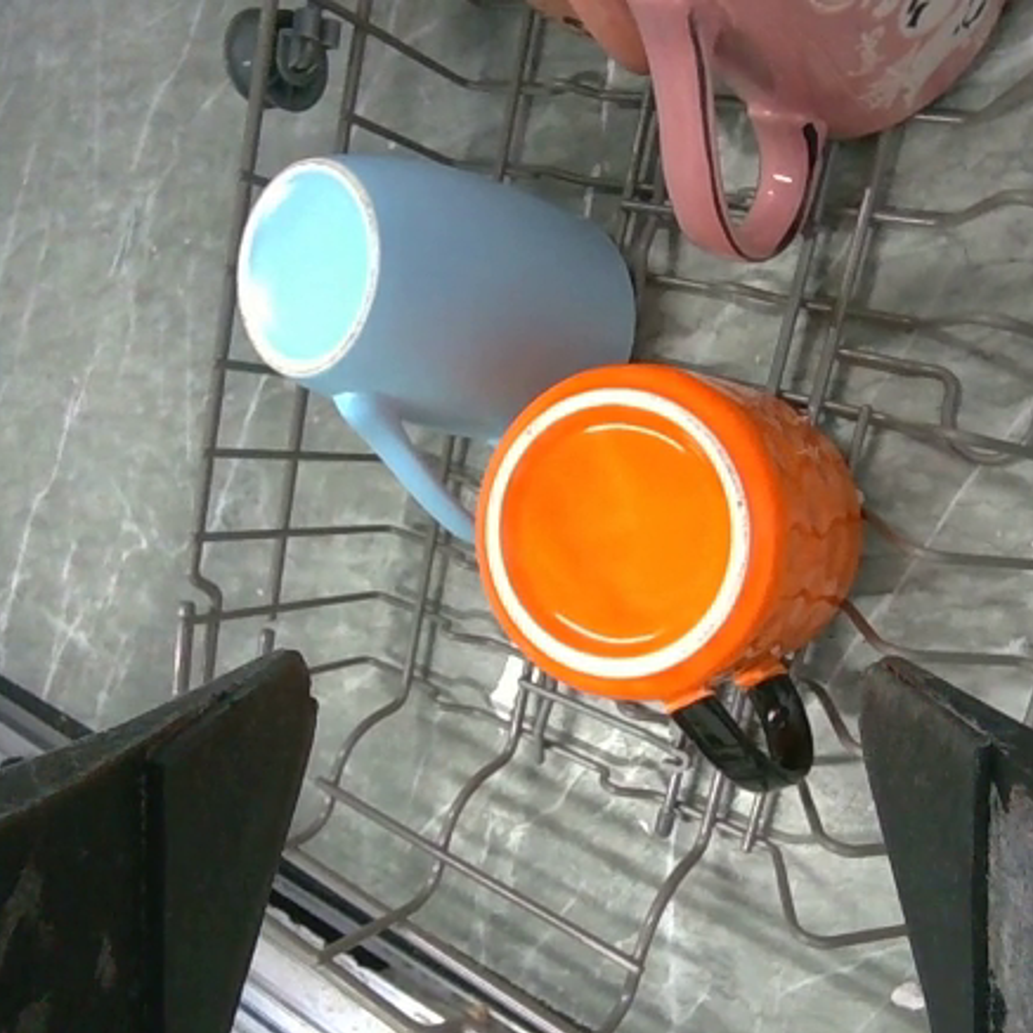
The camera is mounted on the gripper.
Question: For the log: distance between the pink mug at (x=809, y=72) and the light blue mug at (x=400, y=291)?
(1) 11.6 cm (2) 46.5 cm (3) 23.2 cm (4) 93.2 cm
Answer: (1) 11.6 cm

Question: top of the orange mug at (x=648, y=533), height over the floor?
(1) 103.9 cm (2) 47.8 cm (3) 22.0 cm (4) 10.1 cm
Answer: (4) 10.1 cm

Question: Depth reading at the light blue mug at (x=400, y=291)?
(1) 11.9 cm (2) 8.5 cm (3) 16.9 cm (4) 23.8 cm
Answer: (4) 23.8 cm

